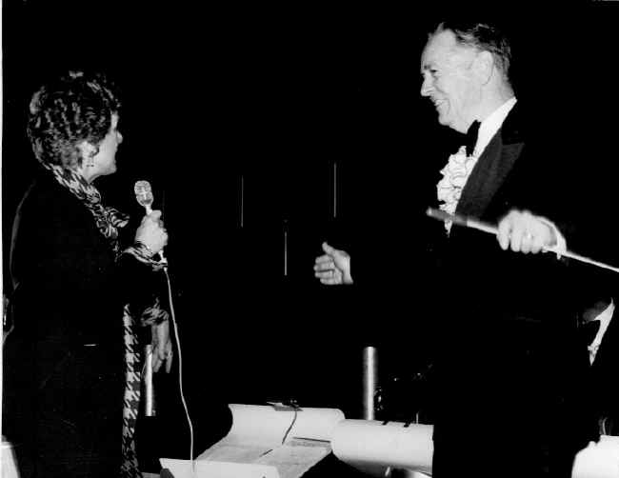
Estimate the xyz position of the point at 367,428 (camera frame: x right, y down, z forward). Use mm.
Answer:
(172, 569, 2129)

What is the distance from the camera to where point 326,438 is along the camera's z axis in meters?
2.35

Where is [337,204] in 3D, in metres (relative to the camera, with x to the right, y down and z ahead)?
(0.09, -0.11, 2.29)

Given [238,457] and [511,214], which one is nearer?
[511,214]

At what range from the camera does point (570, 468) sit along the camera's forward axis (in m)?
1.44

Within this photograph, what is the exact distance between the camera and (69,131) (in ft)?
5.63

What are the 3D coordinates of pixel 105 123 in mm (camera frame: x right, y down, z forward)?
(-504, -286, 1756)

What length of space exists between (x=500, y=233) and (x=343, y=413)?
4.06ft

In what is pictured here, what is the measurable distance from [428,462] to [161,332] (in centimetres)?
87

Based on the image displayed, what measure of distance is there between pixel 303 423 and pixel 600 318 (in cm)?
112

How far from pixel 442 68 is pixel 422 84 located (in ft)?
0.78

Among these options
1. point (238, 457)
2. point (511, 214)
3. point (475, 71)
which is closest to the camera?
point (511, 214)

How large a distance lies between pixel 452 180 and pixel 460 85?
243 millimetres

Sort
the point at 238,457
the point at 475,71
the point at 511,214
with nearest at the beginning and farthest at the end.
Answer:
1. the point at 511,214
2. the point at 475,71
3. the point at 238,457

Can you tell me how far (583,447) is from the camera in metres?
1.50

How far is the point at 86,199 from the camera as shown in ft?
5.42

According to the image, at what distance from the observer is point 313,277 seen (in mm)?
2449

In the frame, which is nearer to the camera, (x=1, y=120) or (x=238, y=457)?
(x=1, y=120)

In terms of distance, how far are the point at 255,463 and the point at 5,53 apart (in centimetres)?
139

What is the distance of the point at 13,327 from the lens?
5.46ft

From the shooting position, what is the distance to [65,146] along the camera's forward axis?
1717 millimetres

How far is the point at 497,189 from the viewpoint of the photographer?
1.52 m

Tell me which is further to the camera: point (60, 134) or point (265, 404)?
point (265, 404)
